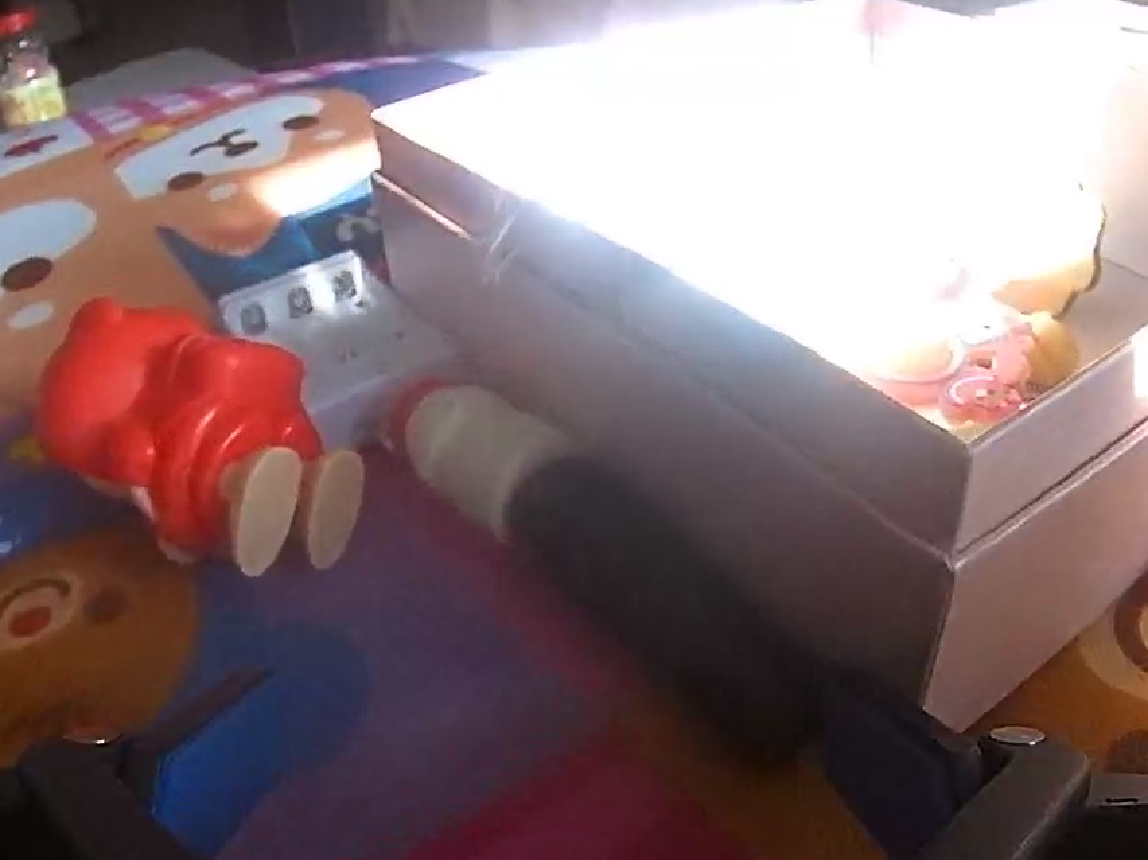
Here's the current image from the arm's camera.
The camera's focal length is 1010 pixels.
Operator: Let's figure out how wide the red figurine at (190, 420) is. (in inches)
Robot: It measures about 1.8in.
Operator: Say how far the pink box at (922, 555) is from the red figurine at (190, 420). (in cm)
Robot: I get 14.3cm.
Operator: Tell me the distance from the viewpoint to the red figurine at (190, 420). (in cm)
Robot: Roughly 19.8cm from the viewpoint.
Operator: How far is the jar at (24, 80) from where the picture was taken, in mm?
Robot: I'd say 1019mm.
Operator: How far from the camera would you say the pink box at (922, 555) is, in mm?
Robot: 131mm from the camera.
